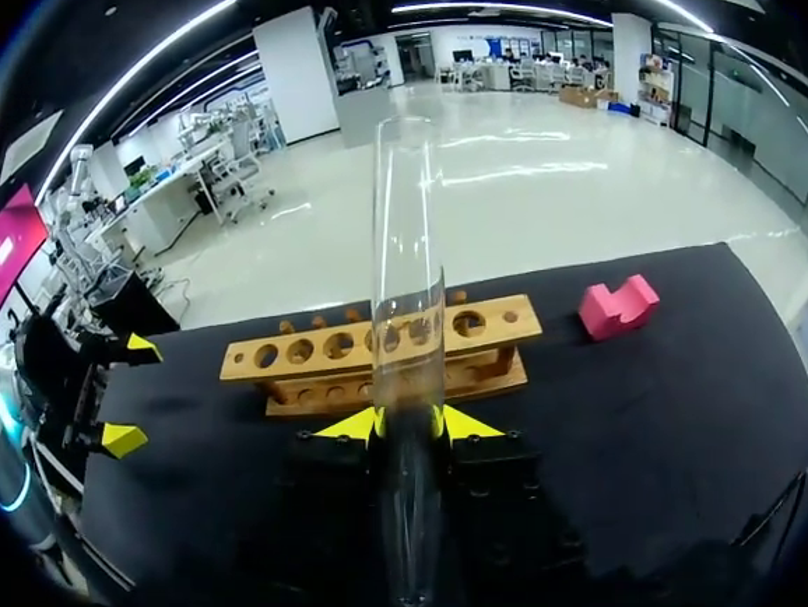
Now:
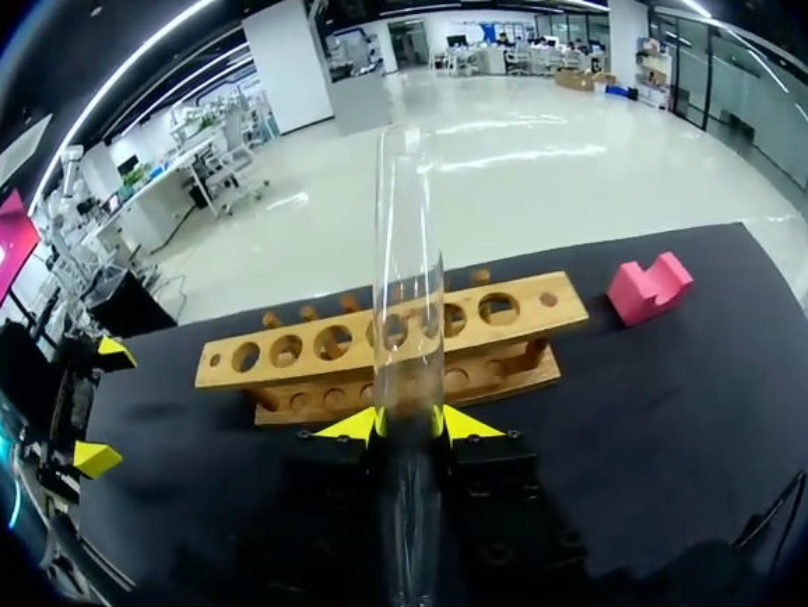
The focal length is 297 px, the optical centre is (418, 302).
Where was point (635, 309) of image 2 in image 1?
[601, 326]
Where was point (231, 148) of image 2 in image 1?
[238, 157]
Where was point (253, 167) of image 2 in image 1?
[259, 175]
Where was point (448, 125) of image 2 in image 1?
[451, 139]
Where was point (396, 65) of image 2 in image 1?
[402, 78]
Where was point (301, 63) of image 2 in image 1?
[309, 73]
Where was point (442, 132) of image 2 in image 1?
[445, 146]
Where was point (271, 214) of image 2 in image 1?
[276, 223]
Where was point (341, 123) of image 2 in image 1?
[347, 135]
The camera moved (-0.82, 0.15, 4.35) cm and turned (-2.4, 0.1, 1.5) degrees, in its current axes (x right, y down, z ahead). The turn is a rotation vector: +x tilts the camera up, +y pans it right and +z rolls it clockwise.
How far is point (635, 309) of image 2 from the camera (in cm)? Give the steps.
In image 1: (601, 326)
Lens distortion: too large to triangulate
Depth ~ 20.0 cm
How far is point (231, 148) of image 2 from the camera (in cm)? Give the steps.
In image 1: (238, 157)
Lens distortion: too large to triangulate
Depth ~ 225.0 cm
